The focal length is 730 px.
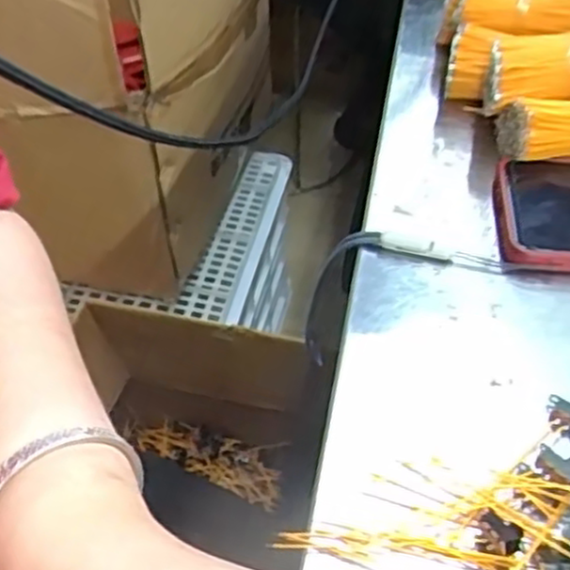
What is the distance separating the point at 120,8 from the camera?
25.61 inches

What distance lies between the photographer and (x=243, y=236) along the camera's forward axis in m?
1.03

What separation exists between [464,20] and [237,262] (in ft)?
1.91

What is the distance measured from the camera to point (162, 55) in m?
0.70

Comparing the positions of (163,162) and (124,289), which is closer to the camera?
(163,162)

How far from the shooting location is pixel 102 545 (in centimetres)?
20.4

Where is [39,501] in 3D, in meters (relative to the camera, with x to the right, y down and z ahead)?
(-0.073, 0.065, 0.215)

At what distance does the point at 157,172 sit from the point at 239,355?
222 millimetres

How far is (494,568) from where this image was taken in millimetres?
262

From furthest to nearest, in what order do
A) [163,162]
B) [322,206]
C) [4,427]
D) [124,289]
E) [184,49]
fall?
[322,206] > [124,289] > [163,162] > [184,49] > [4,427]

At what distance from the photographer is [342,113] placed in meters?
1.58

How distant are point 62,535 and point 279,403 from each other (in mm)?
660

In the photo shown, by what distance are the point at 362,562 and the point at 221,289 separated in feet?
2.30

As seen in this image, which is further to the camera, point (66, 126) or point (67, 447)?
point (66, 126)

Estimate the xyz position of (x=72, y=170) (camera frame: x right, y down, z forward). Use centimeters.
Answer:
(-23.2, -12.5, 79.5)

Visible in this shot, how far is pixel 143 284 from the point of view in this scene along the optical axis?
3.013 ft

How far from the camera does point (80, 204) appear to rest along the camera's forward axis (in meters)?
0.83

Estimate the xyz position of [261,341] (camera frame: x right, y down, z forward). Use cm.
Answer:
(-2.6, 6.3, 80.8)

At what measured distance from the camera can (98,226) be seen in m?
0.85

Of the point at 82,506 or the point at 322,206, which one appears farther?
the point at 322,206

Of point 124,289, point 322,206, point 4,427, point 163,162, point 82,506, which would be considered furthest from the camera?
point 322,206

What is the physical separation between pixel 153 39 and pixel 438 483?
20.78 inches

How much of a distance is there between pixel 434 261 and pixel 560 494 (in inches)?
5.51
